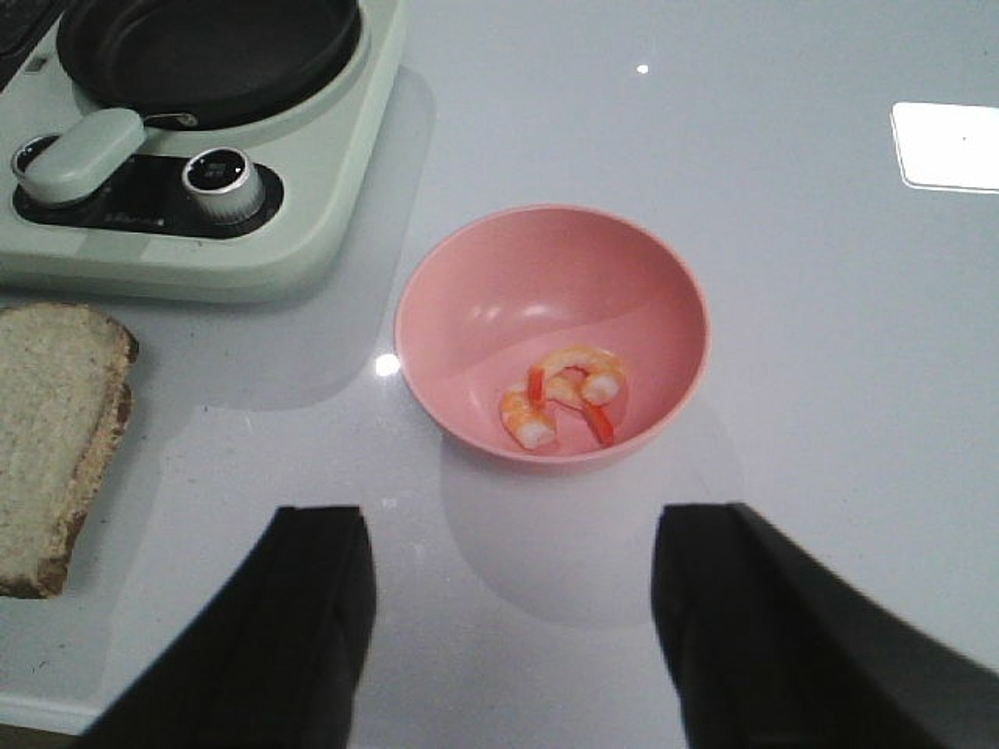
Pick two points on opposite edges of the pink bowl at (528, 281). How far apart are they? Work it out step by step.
Actual span ≈ 13.0 cm
Edges: (397, 337), (707, 337)
Span in the image = 707 - 397 = 310 px
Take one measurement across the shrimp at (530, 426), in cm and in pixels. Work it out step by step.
Actual span ≈ 3.1 cm
Edges: (504, 395), (546, 444)
Span in the image = √((546 - 504)² + (444 - 395)²) = 65 px
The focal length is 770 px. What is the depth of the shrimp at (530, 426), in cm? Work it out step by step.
Distance from the camera = focal length · actual span / span in the image = 770 · 3.1 / 65 = 36.7 cm
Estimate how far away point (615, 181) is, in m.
0.453
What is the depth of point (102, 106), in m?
0.413
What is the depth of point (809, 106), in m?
0.480
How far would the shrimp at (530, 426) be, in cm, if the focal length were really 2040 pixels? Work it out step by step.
Distance from the camera = focal length · actual span / span in the image = 2040 · 3.1 / 65 = 97.3 cm
